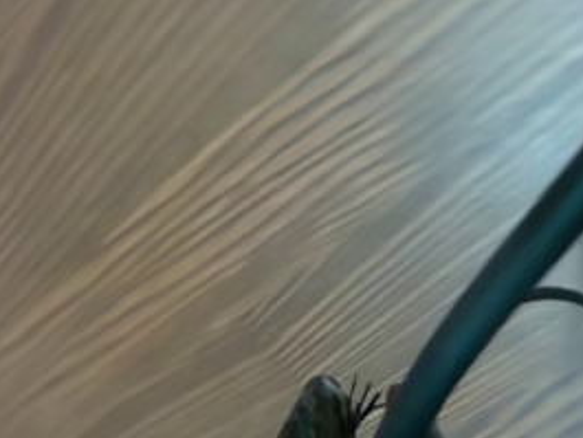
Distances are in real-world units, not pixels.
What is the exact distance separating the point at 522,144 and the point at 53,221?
251 millimetres

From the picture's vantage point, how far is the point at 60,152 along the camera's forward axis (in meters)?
0.383

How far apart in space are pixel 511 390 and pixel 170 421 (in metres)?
0.177

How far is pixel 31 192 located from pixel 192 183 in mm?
107

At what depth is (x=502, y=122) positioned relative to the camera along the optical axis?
0.858 ft

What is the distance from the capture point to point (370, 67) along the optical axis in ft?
0.938

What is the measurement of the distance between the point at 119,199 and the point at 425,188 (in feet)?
0.530

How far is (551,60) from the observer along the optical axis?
0.815 ft

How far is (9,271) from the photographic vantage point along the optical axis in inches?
16.43

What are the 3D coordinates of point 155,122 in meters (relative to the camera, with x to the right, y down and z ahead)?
(-0.064, -0.047, 0.347)

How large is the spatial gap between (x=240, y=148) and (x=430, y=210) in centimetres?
9.3

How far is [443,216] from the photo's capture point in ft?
0.921

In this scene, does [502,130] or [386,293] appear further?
[386,293]

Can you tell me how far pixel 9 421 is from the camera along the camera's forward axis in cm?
43.7

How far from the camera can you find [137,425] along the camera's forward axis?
38.6 centimetres

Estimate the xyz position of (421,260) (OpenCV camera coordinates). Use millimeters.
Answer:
(53, 17, 289)

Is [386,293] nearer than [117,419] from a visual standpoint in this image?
Yes

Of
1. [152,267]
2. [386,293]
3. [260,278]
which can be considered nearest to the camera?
[386,293]

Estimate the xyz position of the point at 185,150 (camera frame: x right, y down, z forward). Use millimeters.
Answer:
(-48, -32, 341)

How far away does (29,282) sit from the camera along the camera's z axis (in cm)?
41.0

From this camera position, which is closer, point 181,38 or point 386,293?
point 386,293

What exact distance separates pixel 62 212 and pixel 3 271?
6.0cm

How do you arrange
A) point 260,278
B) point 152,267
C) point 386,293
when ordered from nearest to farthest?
1. point 386,293
2. point 260,278
3. point 152,267
